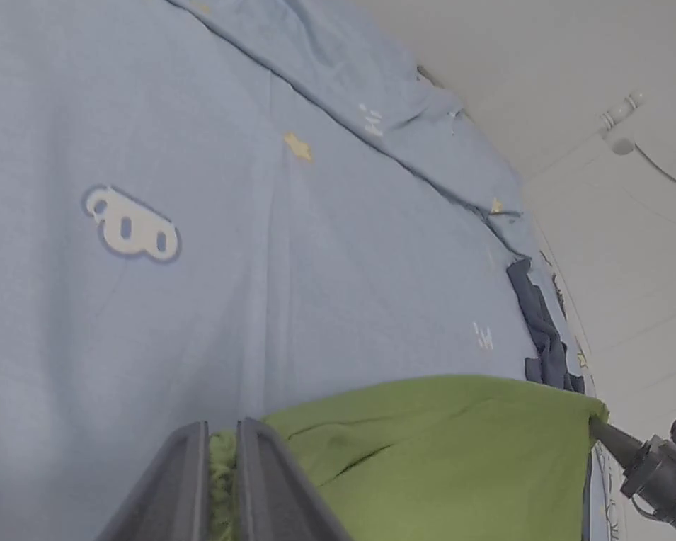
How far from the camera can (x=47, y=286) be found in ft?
0.362

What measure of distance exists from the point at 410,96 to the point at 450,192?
160 mm

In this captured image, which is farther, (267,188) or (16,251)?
(267,188)

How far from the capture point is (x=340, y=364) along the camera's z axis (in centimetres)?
22.6

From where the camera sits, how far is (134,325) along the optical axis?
135mm

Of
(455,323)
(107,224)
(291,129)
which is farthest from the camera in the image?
(455,323)

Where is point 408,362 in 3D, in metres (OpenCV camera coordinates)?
(0.056, 0.070, 0.289)

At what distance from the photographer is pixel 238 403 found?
0.159 metres

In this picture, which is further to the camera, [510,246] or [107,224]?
[510,246]

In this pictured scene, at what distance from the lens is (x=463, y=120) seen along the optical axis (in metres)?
0.705

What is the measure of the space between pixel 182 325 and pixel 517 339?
1.773 ft

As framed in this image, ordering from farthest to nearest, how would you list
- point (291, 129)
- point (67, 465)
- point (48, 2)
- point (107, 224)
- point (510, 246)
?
point (510, 246) > point (291, 129) > point (48, 2) > point (107, 224) > point (67, 465)

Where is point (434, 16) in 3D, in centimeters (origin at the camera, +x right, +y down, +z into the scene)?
(42.3, -93.7, 124.8)

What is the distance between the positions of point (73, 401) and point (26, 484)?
0.112 feet

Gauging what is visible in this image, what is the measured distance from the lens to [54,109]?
14.1 cm

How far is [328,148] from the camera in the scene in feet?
1.162

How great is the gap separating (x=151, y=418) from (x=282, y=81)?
35.4cm

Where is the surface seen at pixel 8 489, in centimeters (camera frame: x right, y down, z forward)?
(-9.6, 7.4, 7.4)

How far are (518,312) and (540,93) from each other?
1.186m

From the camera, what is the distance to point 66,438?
96 millimetres

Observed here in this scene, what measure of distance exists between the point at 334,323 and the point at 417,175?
355 millimetres

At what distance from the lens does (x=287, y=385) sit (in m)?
0.187

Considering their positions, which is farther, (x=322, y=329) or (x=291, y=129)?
(x=291, y=129)
